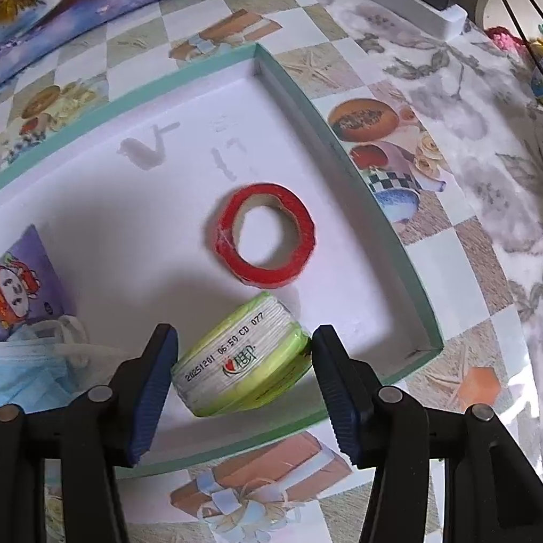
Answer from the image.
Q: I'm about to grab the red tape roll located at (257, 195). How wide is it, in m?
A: 0.052
